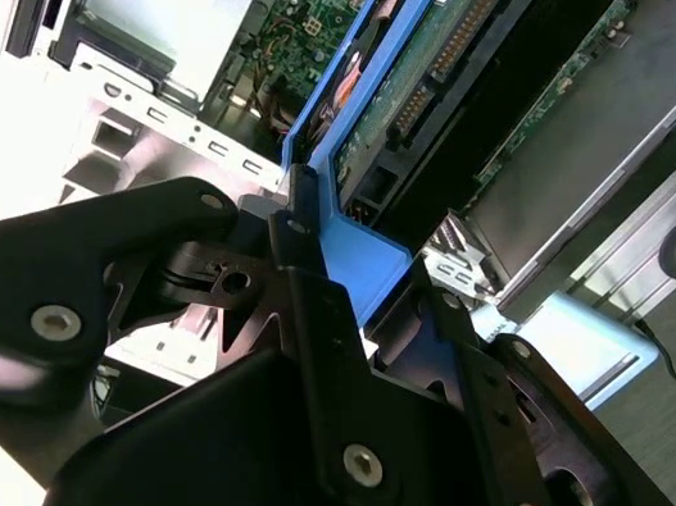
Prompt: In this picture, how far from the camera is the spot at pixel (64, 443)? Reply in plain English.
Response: By my estimate, the spot at pixel (64, 443) is 6.4 centimetres from the camera.

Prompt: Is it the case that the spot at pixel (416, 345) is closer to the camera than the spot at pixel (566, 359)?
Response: yes

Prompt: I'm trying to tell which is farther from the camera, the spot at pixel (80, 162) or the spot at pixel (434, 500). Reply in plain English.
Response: Seen from the camera, of the spot at pixel (80, 162) and the spot at pixel (434, 500) the further one is the spot at pixel (80, 162).

